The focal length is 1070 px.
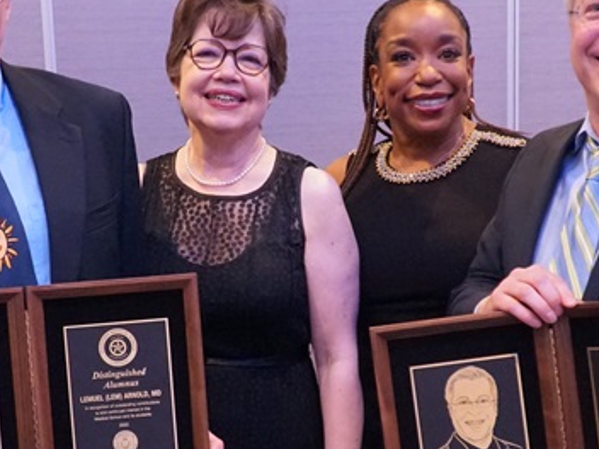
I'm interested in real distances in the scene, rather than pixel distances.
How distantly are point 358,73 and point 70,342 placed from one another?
205cm

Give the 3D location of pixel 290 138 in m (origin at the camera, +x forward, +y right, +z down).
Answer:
(3.57, -0.03, -0.28)

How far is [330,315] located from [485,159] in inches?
20.7

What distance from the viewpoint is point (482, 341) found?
1.61 meters

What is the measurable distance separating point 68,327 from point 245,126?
1.92ft

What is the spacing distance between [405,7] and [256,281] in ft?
2.51

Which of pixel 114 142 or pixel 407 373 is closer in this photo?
pixel 407 373

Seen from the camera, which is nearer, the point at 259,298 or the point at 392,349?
the point at 392,349

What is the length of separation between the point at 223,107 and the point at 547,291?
0.76 metres

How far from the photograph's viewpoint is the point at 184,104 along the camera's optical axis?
210cm

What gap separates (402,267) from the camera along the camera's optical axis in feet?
7.19

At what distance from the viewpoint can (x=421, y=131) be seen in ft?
7.60

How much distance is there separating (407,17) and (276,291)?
0.73 metres

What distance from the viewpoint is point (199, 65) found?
6.75 feet

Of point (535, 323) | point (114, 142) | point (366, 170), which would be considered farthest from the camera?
point (366, 170)

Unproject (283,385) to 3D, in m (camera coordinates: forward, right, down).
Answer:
(2.05, -0.03, 0.31)

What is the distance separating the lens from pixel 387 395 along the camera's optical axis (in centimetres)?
163

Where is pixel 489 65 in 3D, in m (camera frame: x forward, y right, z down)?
(3.55, 0.62, -0.52)

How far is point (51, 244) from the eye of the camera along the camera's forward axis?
5.95 feet

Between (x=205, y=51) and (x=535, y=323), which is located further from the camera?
(x=205, y=51)

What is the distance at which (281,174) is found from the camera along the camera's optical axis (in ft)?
6.87

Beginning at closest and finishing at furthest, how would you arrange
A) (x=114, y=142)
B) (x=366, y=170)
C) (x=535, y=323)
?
(x=535, y=323)
(x=114, y=142)
(x=366, y=170)

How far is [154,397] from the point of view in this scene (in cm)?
171
